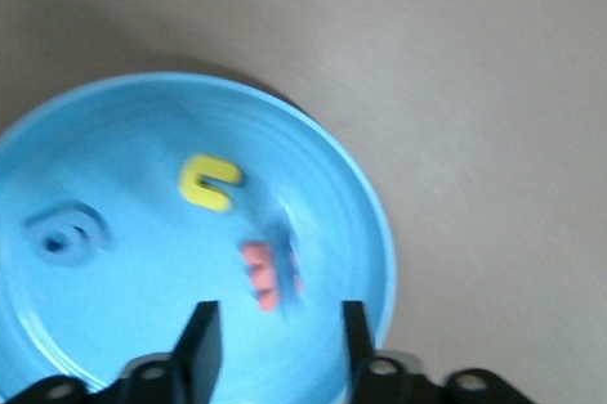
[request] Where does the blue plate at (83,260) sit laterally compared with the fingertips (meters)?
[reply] 0.098 meters to the left
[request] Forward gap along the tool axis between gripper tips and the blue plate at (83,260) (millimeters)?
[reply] 72 millimeters
